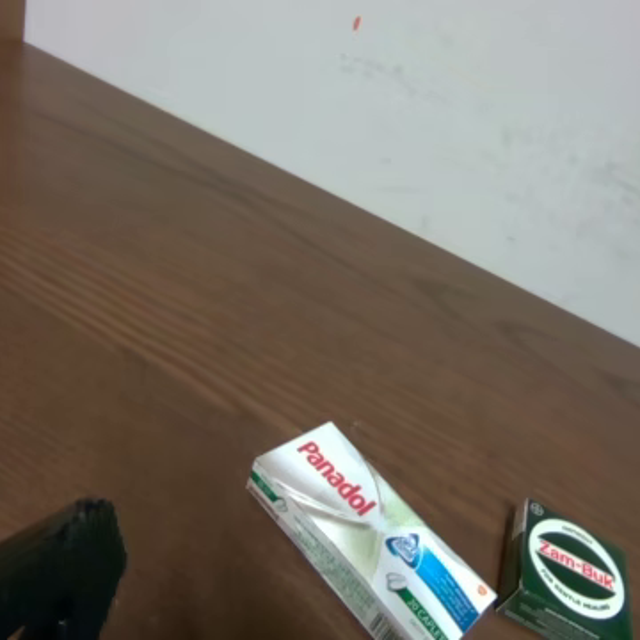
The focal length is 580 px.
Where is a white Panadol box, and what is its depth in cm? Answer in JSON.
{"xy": [415, 594], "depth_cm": 24.5}
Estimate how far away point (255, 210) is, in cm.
53.0
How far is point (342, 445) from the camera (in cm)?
30.0
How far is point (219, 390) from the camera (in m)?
0.338
